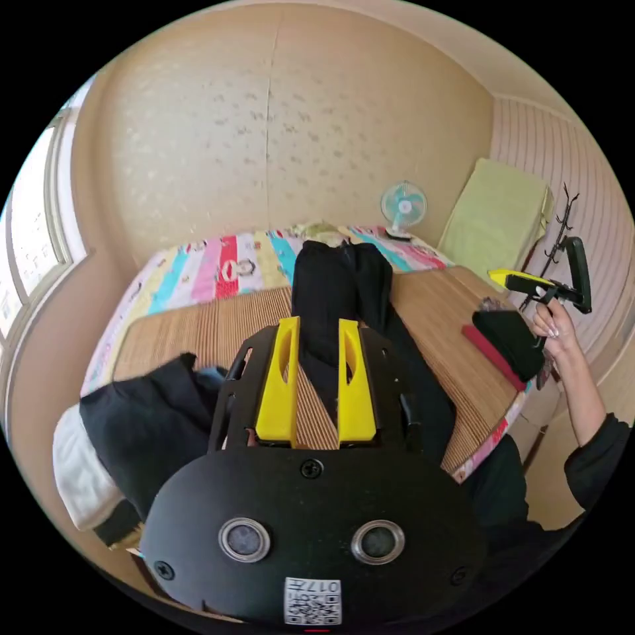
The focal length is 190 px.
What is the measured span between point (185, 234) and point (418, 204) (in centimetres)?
158.4

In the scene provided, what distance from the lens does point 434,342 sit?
55.6 cm

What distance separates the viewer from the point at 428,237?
5.296 ft

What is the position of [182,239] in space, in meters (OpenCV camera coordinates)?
(-0.934, -0.581, 0.992)

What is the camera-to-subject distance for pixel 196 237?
1025 millimetres

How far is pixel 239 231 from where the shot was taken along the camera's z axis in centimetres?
111.5

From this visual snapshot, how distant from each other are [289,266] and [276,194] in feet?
2.062

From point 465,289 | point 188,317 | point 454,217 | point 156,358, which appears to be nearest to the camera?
point 156,358

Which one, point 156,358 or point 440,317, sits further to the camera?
point 440,317

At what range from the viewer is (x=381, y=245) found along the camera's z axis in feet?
3.662

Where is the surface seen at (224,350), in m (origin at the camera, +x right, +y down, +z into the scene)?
(-0.266, 0.068, 0.479)

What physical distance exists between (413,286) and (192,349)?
885 millimetres

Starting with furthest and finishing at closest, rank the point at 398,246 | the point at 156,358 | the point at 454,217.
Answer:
1. the point at 454,217
2. the point at 398,246
3. the point at 156,358

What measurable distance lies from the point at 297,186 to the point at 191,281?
34.82 inches

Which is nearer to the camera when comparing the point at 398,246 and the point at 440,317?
the point at 440,317

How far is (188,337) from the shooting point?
497 millimetres

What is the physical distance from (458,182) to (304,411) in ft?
7.553

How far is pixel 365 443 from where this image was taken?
6.0 centimetres

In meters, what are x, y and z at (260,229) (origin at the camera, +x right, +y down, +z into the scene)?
(-0.414, -0.660, 1.153)

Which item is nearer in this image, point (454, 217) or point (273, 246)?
point (273, 246)

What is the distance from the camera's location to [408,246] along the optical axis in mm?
1140

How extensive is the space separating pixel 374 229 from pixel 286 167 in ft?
2.593

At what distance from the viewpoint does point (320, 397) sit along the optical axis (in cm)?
41.0
